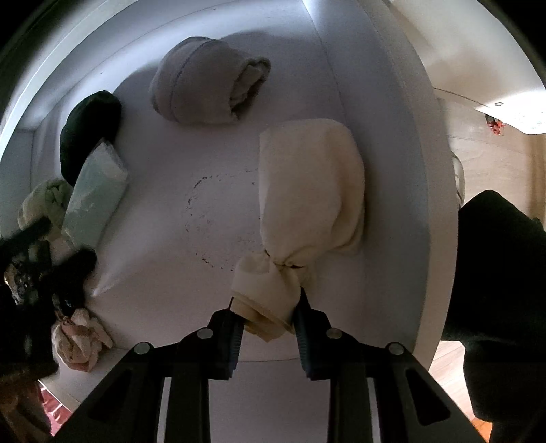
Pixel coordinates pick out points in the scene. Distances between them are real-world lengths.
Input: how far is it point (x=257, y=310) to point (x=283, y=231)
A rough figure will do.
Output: 4 centimeters
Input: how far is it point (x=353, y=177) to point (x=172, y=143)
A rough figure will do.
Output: 13 centimeters
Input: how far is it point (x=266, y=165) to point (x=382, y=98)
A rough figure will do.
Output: 7 centimeters
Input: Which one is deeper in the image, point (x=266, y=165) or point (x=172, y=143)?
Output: point (x=172, y=143)
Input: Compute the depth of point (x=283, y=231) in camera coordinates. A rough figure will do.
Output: 9 centimeters
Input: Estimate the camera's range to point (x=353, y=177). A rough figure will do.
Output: 9 centimeters
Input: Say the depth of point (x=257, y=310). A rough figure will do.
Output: 9 centimeters
